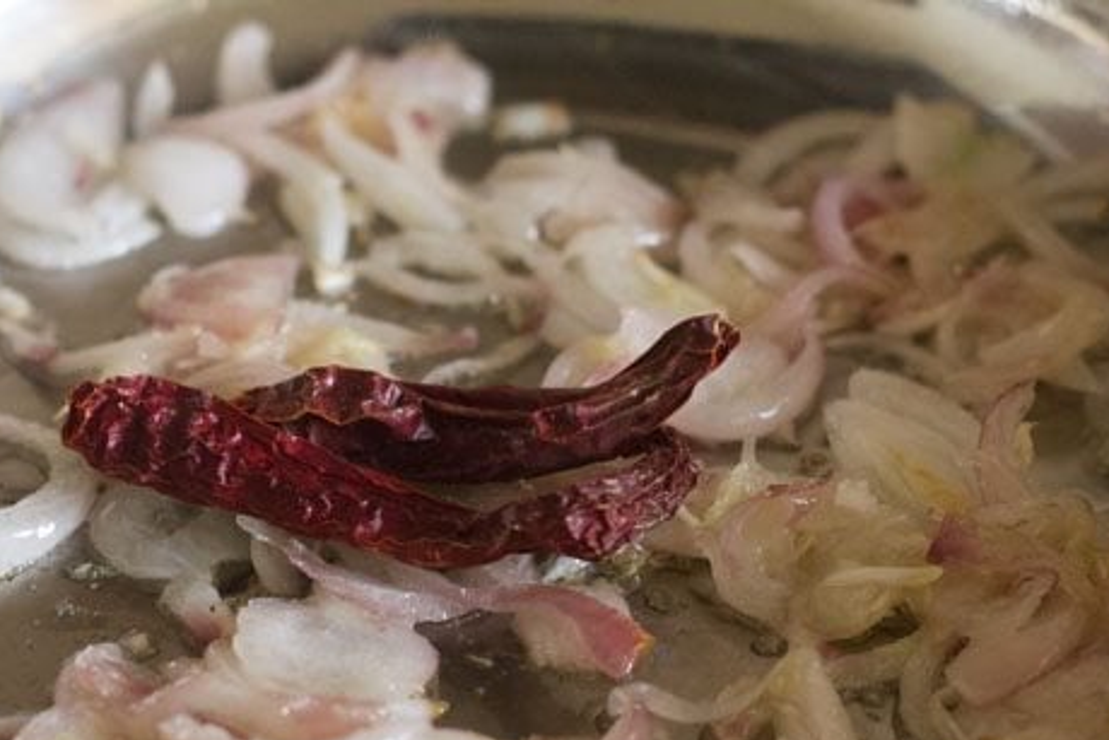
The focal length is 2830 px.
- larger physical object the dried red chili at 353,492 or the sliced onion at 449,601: dried red chili
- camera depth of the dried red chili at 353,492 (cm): 30.6
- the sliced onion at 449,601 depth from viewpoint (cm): 30.4
